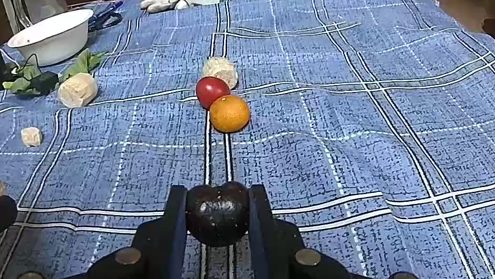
gripper aperture needed for the orange fruit at <229, 112>? Measure in m. A rough figure will do. Number only.
Answer:
0.03
Distance of the orange fruit at <229, 112> from the lens? Measure in m. A rough figure will do. Number only.
Answer:
0.26
Which is nearer in depth, the red tomato-like fruit at <211, 88> or the white bowl?
Answer:
red tomato-like fruit
